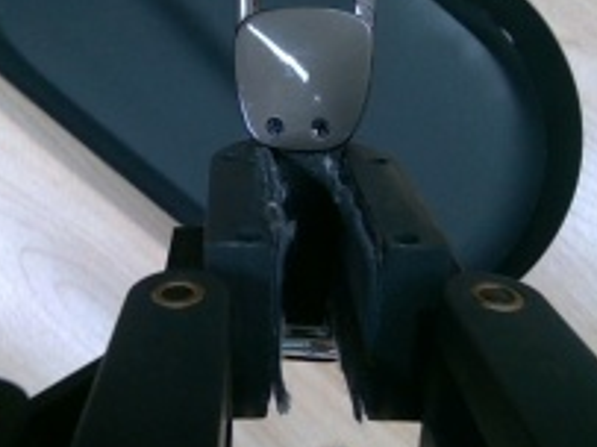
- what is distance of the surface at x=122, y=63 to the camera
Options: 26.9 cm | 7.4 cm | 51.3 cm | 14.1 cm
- 26.9 cm
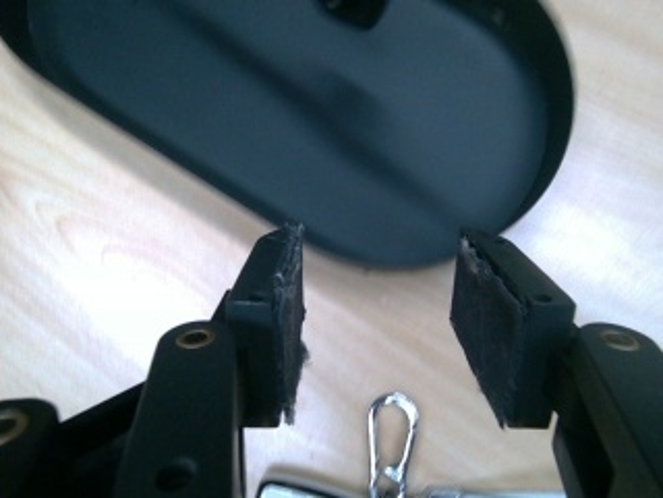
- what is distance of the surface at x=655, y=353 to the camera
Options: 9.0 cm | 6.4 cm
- 6.4 cm
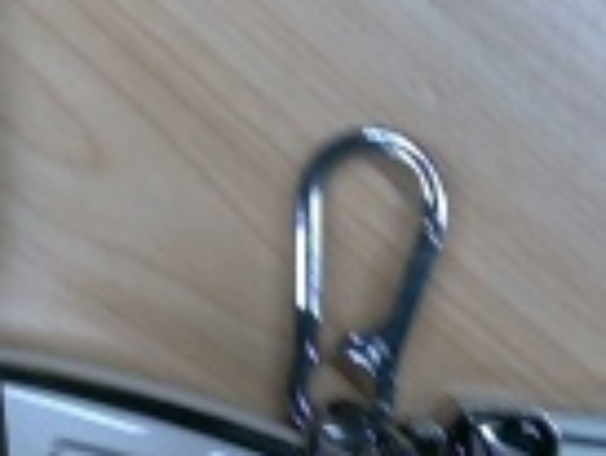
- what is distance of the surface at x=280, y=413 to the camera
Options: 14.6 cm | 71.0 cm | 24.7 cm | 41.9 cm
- 14.6 cm
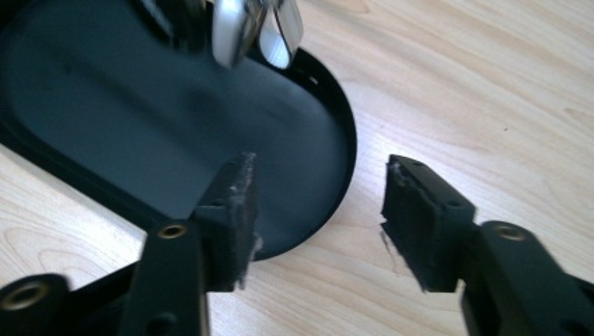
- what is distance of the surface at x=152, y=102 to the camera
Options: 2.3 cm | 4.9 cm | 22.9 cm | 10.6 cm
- 22.9 cm
